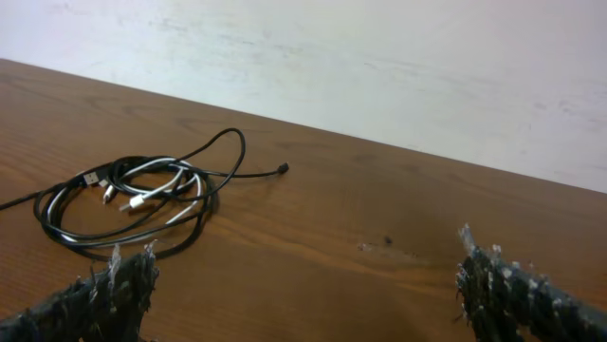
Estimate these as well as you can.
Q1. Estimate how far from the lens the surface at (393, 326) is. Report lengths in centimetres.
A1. Maybe 26.9cm.

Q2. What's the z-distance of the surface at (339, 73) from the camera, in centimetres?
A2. It's about 56.8cm away.

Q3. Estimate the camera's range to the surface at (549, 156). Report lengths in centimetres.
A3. Roughly 55.6cm.

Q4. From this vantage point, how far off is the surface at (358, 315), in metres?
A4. Looks like 0.274m.

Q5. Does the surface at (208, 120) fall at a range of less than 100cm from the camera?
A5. yes

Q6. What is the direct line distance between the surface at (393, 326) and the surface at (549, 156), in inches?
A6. That's roughly 19.6in.

